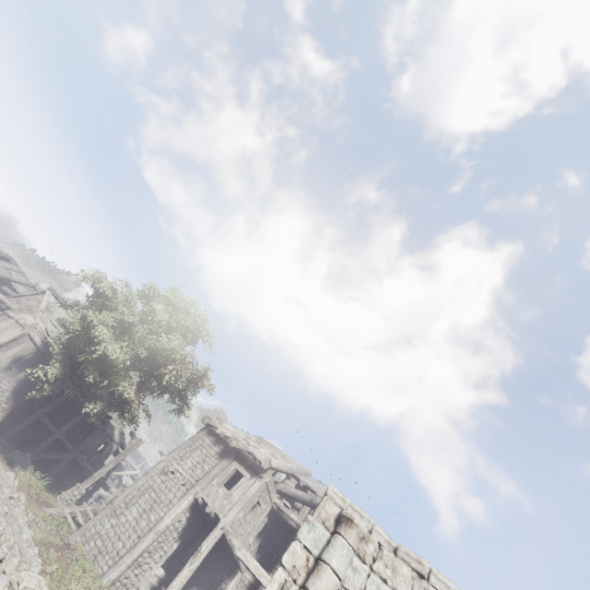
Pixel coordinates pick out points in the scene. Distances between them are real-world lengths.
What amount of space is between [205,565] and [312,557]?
44.1ft

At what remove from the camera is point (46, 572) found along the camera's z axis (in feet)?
31.8

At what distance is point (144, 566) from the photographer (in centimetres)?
1299

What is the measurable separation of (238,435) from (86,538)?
790cm

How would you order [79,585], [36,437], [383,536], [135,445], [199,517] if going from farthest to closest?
[36,437]
[135,445]
[199,517]
[79,585]
[383,536]

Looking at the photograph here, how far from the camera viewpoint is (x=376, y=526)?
24.8ft

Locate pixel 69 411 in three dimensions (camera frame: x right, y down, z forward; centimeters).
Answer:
(-1854, 959, 2427)

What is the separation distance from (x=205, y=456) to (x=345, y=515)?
451 inches

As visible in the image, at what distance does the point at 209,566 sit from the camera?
15906 millimetres

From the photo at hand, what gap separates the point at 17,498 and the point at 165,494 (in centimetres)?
588

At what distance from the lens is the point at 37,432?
22547 mm

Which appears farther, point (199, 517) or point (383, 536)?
point (199, 517)

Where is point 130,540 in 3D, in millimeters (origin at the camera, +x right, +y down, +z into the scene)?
(-7247, 10820, 12992)

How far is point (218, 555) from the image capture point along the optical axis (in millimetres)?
16281

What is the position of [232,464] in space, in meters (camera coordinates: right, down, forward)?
(-3.35, 9.11, 15.89)

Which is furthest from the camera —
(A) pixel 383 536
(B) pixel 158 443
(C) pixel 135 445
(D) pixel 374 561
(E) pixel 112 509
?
(B) pixel 158 443

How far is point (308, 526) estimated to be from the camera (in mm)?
7418

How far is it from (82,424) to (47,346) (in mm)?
7891

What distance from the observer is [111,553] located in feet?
41.4

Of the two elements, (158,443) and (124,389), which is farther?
(158,443)

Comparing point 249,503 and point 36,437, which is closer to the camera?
point 249,503

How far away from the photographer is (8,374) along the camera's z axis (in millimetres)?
20469

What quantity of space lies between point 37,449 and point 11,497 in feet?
44.4
